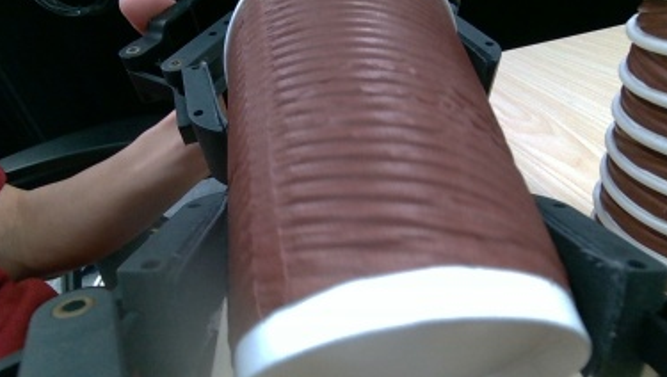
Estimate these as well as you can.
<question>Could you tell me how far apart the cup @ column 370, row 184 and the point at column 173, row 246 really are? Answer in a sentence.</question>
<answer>The Euclidean distance from the cup @ column 370, row 184 to the point at column 173, row 246 measures 36 mm.</answer>
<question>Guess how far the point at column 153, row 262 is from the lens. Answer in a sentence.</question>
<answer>The point at column 153, row 262 has a depth from the camera of 64 mm.</answer>
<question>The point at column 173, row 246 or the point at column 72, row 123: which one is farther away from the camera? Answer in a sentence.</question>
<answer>Of the point at column 173, row 246 and the point at column 72, row 123, the camera is farther from the point at column 72, row 123.</answer>
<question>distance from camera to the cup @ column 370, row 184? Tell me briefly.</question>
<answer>The depth of the cup @ column 370, row 184 is 65 mm.</answer>
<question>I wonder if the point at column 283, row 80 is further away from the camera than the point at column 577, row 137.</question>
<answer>nope</answer>
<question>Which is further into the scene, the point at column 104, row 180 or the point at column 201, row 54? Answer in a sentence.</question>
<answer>Between the point at column 104, row 180 and the point at column 201, row 54, the object deeper in the scene is the point at column 104, row 180.</answer>
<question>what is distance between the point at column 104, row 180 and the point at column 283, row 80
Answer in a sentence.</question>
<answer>Measured point to point, the point at column 104, row 180 and the point at column 283, row 80 are 253 mm apart.</answer>
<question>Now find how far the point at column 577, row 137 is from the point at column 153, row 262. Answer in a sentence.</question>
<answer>Taking depth into account, the point at column 153, row 262 and the point at column 577, row 137 are 318 mm apart.</answer>
